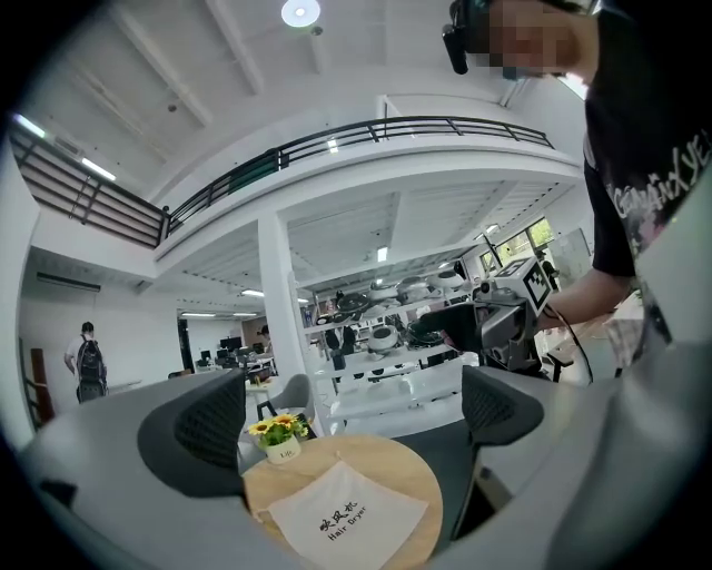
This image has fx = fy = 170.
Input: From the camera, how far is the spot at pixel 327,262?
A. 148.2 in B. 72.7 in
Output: A
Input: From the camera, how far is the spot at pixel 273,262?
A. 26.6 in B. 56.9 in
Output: B
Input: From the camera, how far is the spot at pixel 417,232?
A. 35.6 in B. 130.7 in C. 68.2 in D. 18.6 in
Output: B
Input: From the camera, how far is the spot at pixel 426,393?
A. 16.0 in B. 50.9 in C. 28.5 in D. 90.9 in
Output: B
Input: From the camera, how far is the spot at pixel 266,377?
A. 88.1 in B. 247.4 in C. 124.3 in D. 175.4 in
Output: A
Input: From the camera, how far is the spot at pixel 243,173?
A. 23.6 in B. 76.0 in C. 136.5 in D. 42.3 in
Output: B
